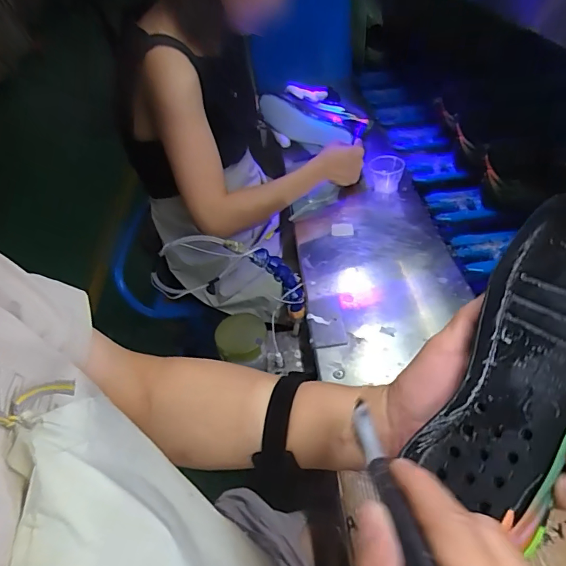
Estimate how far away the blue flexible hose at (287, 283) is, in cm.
60.0
